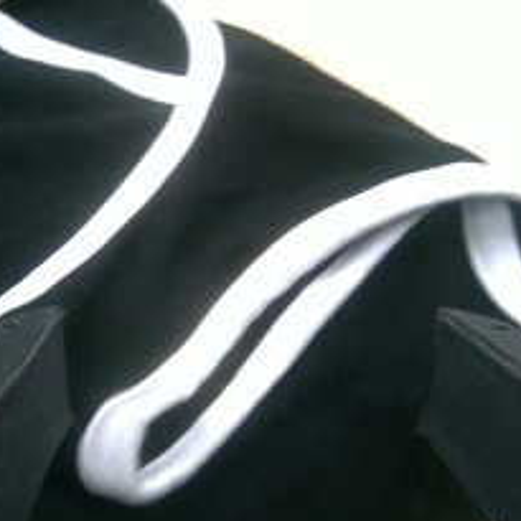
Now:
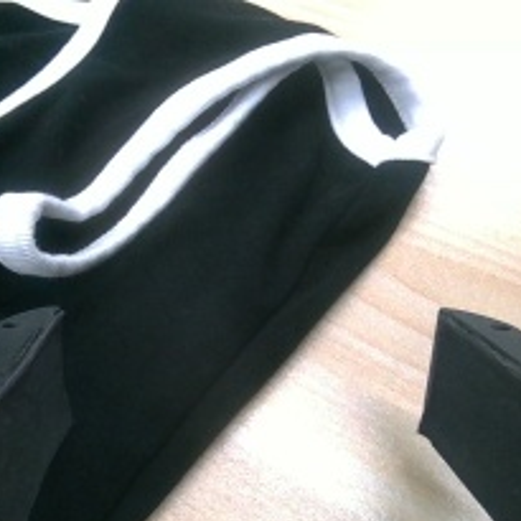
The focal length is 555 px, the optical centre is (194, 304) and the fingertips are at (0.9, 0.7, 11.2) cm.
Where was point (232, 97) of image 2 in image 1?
[366, 237]
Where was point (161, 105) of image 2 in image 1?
[279, 241]
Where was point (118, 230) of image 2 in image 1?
[221, 413]
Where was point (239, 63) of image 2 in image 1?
[374, 194]
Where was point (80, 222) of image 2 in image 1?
[187, 399]
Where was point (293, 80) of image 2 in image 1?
[433, 215]
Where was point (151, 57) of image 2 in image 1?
[263, 164]
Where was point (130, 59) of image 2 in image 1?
[238, 165]
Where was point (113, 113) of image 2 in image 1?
[218, 234]
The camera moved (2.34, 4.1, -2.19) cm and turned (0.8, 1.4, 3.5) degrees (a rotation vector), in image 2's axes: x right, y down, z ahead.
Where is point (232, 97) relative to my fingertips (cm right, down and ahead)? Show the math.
Same point in image 1: (366, 237)
Lens distortion: small
Without the rotation = (366, 237) rotated by (-0.8, -1.4, -3.5) degrees = (347, 235)
Shift in y = 235 − 97 = 138 px
Pixels from centre = 235 − 304 = -69 px
Depth = (focal length × move down − pixels from centre × move ahead) / shift = (555 × 4.1 − (-69) × (-2.19)) / 138 = (2275.5 − 151.11) / 138 = 2124.39 / 138 = 15.4 cm
Right of the camera = (x − centre x) × depth / focal length = (232 − 194) × 15.4 / 555 = 1.1 cm
Down from the camera = (y − centre y) × depth / focal length = (97 − 304) × 15.4 / 555 = -5.7 cm
Offset = (right, down, depth) − fingertips = (1.1, -5.7, 15.4) − (0.9, 0.7, 11.2) = (0.2, -6.4, 4.2) cm
If I closed now, would that point be between the fingertips? no
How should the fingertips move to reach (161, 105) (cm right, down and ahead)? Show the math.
Same point in image 1: (279, 241)
Lens distortion: small
Without the rotation = (279, 241) rotated by (-0.8, -1.4, -3.5) degrees = (261, 244)
Shift in y = 244 − 105 = 139 px
Pixels from centre = 244 − 304 = -60 px
Depth = (focal length × move down − pixels from centre × move ahead) / shift = (555 × 4.1 − (-60) × (-2.19)) / 139 = (2275.5 − 131.4) / 139 = 2144.1 / 139 = 15.4 cm
Right of the camera = (x − centre x) × depth / focal length = (161 − 194) × 15.4 / 555 = -0.9 cm
Down from the camera = (y − centre y) × depth / focal length = (105 − 304) × 15.4 / 555 = -5.5 cm
Offset = (right, down, depth) − fingertips = (-0.9, -5.5, 15.4) − (0.9, 0.7, 11.2) = (-1.8, -6.2, 4.2) cm
If I closed now, would that point be between the fingertips? no
